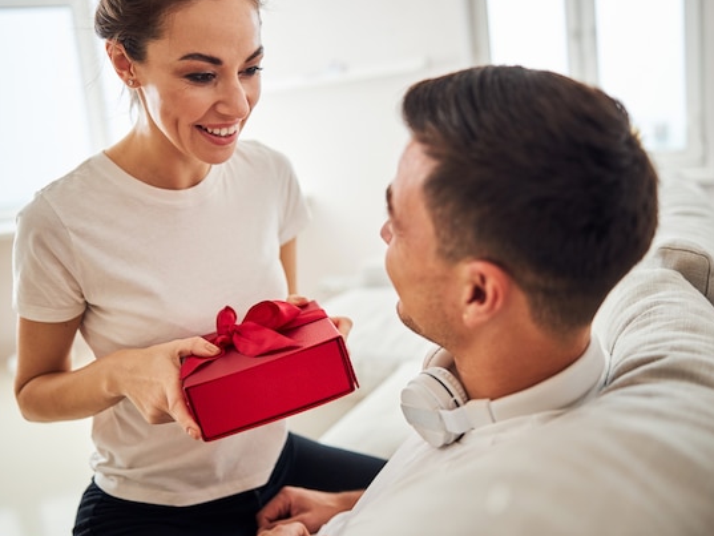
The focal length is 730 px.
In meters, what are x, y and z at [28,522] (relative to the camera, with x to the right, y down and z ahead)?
(-1.25, 0.97, 2.80)

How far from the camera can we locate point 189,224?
1369 mm

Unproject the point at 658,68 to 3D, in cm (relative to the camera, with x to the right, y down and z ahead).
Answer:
(172, -114, 413)

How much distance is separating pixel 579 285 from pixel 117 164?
0.87 meters

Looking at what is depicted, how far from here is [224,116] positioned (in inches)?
50.7

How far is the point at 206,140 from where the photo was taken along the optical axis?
4.23 ft

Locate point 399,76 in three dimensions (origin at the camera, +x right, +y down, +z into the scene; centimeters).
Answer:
(28, -125, 475)

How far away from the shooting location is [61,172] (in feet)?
17.4

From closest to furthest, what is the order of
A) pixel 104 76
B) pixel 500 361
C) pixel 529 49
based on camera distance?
pixel 500 361, pixel 529 49, pixel 104 76

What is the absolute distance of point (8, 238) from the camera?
4.69 meters

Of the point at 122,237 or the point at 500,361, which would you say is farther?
the point at 122,237

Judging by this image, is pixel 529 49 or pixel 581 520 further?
pixel 529 49

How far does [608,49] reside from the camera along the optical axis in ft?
13.9

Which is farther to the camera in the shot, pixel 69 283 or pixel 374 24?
pixel 374 24

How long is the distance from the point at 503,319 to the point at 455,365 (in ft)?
0.62

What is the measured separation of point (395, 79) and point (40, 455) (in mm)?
3038

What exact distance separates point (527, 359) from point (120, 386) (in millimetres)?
657

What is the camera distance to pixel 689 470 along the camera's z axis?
722 mm

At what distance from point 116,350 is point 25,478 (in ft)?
7.38

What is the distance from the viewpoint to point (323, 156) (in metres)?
5.17

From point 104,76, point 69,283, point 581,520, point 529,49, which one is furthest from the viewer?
point 104,76

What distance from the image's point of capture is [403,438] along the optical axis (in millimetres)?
1921

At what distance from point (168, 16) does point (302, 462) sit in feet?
2.93
